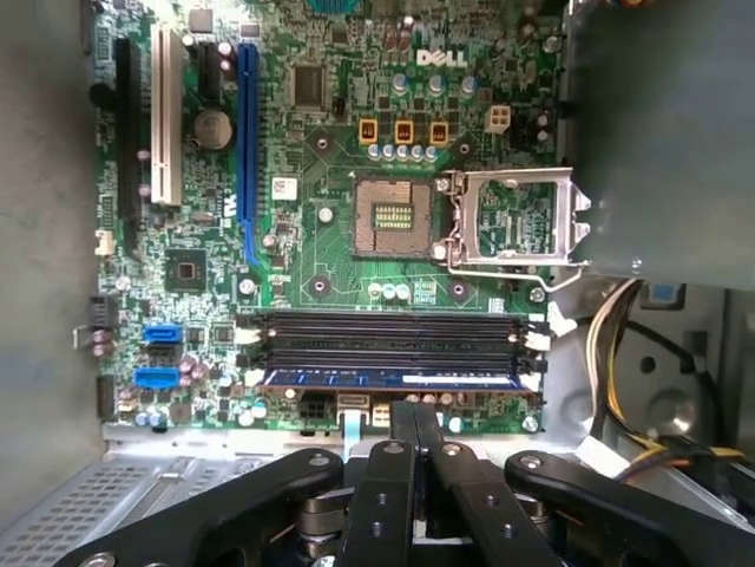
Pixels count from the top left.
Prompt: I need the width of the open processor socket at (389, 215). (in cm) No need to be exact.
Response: 4cm

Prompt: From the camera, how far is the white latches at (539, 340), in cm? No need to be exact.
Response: 24cm

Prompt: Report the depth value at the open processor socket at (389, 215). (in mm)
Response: 247mm

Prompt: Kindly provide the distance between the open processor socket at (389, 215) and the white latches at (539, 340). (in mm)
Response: 101mm

